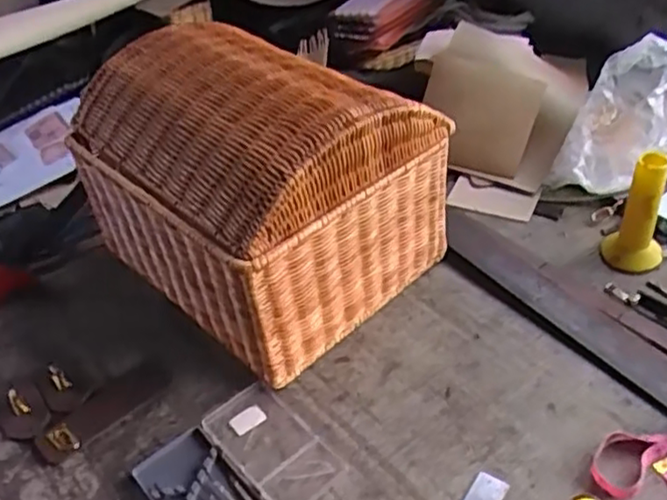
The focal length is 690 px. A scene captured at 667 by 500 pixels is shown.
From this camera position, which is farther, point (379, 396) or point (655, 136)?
point (655, 136)

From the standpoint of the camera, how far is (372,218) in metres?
0.67

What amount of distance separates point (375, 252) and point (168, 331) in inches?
9.29

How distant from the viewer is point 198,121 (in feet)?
2.19

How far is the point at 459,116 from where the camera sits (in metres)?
0.96

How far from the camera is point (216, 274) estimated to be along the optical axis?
616 mm

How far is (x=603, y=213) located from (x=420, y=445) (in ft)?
1.33

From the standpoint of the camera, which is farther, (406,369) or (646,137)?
(646,137)

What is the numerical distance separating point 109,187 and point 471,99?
523mm

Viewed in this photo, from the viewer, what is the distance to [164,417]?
0.65 metres

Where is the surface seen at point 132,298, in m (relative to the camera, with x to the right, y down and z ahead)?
(-0.228, 0.055, 0.785)

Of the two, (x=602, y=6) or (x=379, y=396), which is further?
(x=602, y=6)

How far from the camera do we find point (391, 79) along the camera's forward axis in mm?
1269

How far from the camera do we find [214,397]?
0.67 m

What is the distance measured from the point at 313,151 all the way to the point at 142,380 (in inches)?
11.73

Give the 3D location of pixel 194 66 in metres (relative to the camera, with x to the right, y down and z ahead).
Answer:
(-0.152, -0.200, 0.748)

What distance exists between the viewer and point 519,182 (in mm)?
909

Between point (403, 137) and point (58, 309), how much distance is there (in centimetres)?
43.4

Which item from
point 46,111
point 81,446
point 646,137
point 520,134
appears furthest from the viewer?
point 46,111

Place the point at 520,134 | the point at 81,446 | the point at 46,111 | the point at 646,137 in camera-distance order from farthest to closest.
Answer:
the point at 46,111
the point at 520,134
the point at 646,137
the point at 81,446

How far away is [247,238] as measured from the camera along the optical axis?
1.870 ft

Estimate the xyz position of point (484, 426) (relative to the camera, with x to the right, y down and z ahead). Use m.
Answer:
(0.135, 0.157, 0.624)

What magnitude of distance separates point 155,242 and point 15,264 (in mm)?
271
